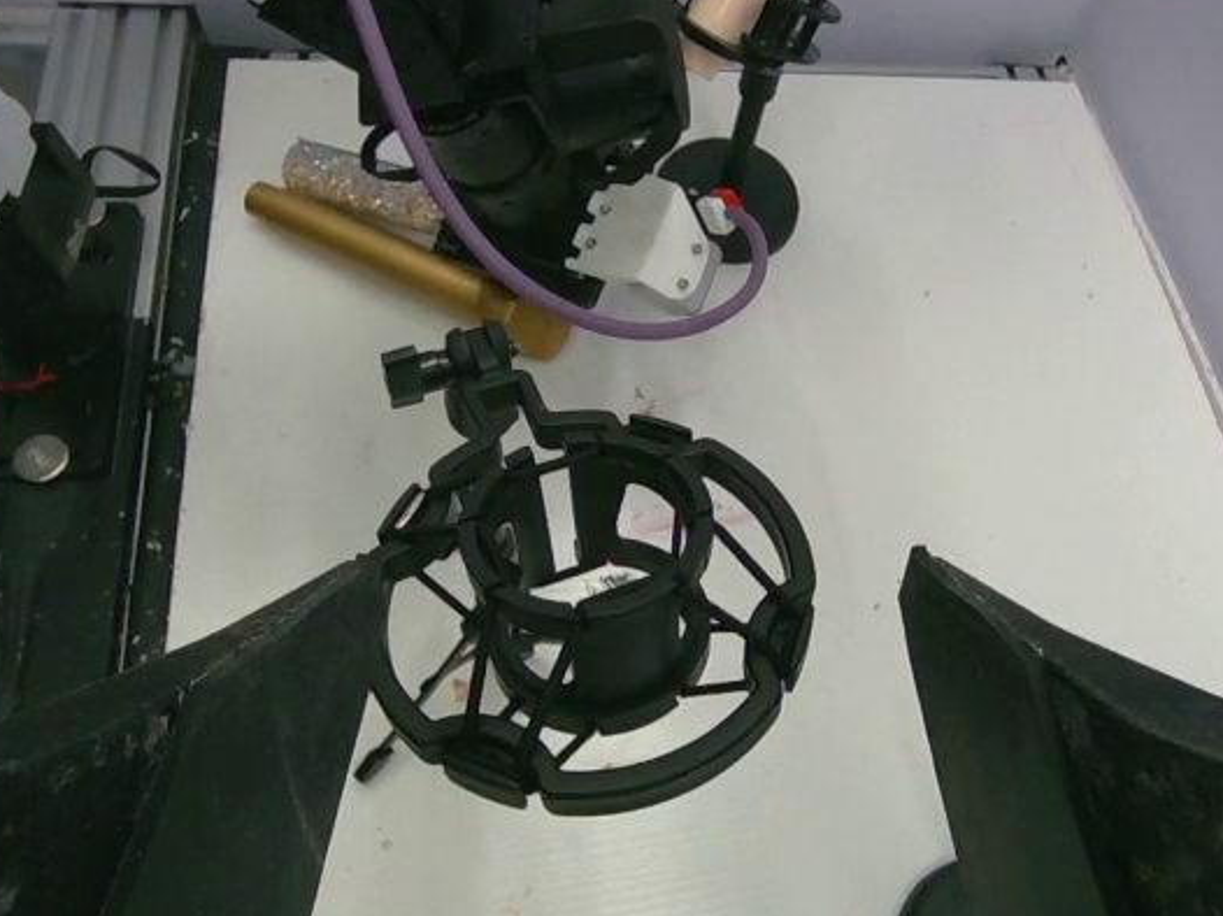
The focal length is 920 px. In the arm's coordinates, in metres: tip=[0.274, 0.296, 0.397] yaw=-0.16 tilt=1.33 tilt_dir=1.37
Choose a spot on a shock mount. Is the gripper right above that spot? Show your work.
Shock mount: pixel (628, 668)
Going straight down, the gripper lands at: (619, 635)
Offset right in the picture ≈ 0.004 m
Offset up in the picture ≈ -0.003 m
Picture right, in the arm's axes = (cos(yaw), sin(yaw)) = (cos(-0.16), sin(-0.16)) = (0.987, -0.159)
Picture up, in the arm's axes = (-sin(yaw), cos(yaw)) = (0.159, 0.987)
Move = offset right · picture right + offset up · picture up = 0.004 · (0.987, -0.159) + (-0.003) · (0.159, 0.987) = (0.003, -0.004) m
Goal = tip + move = (0.274, 0.296) + (0.003, -0.004) = (0.277, 0.292) m
Length of the move = √(0.003² + (-0.004)²) = 0.005 m
Lined up (within 0.02 m)? 0.005 < 0.02, so yes
